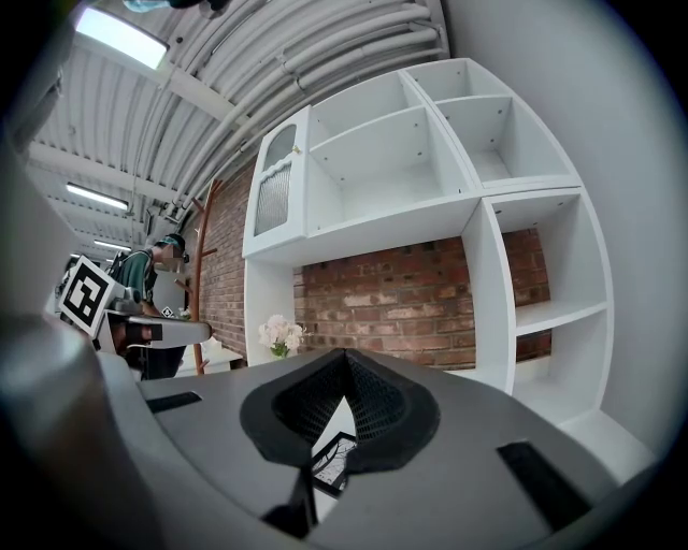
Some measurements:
- How far is it from point (219, 290) over to point (467, 244)?
1: 97.7 centimetres
2: 54.8 centimetres
3: 174.2 centimetres
4: 30.8 centimetres
- 3
- how far away is point (219, 290) from the camera in this shot
1: 408.6 centimetres
2: 227.1 centimetres
3: 70.2 centimetres
4: 126.3 centimetres
- 4
- Which one's further back, point (467, 192) or point (252, 220)?
1: point (467, 192)
2: point (252, 220)
- 2
- How much distance separates the camera from point (337, 271)?
1: 37.3 centimetres
2: 72.9 centimetres
3: 142.5 centimetres
4: 278.6 centimetres
- 2
- Tell me by how much point (342, 322) is farther from the camera than point (316, 158).
1: 5.9 centimetres
2: 10.2 centimetres
3: 17.8 centimetres
4: 30.9 centimetres
- 3
- Checking: how far is point (467, 244) from my camera right now?
1: 115.8 centimetres
2: 40.4 centimetres
3: 68.4 centimetres
- 2
